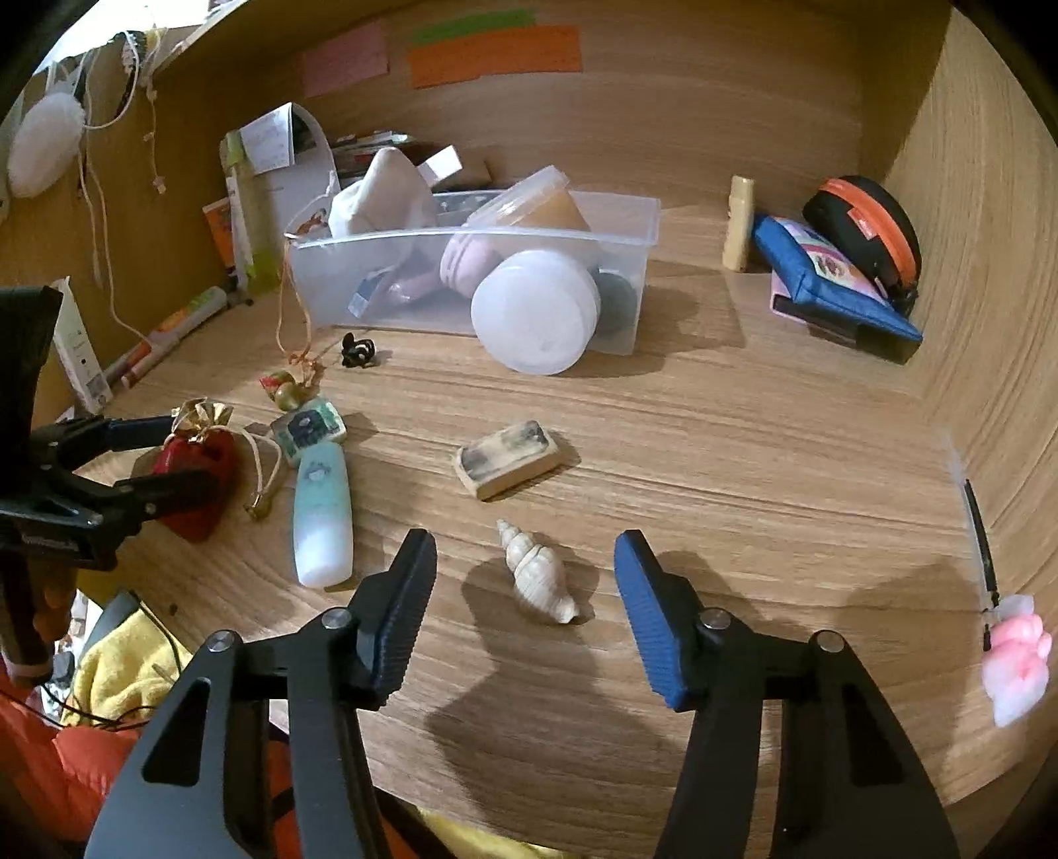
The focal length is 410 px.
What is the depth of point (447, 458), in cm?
17.9
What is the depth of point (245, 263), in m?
0.392
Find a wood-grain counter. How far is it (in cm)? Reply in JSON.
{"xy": [761, 448], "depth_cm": 17.2}
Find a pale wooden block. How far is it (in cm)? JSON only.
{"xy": [510, 456], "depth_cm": 16.2}
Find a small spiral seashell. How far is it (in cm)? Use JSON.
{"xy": [537, 574], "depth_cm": 11.9}
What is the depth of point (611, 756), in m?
0.086
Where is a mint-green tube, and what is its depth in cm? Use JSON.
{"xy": [323, 516], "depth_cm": 13.7}
